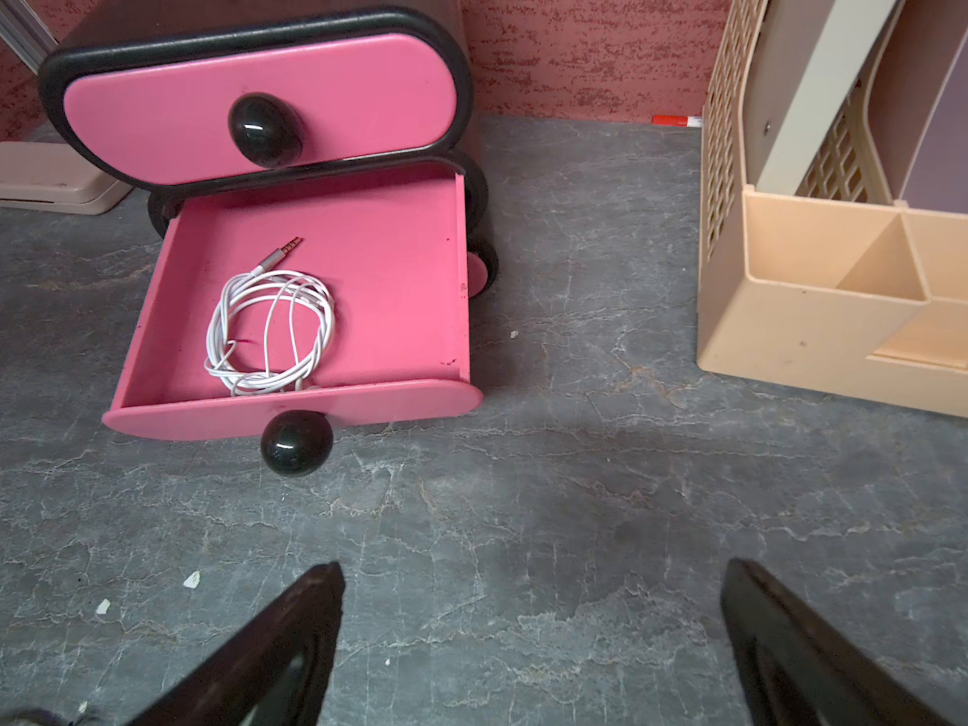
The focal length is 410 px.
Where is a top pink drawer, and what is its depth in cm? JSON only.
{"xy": [371, 94], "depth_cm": 19.9}
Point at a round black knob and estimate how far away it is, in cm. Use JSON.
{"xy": [298, 434], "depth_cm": 18.7}
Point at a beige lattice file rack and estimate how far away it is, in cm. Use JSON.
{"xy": [903, 298], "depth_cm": 19.7}
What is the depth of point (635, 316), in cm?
31.6
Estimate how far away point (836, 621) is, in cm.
21.0
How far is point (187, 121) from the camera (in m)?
0.196
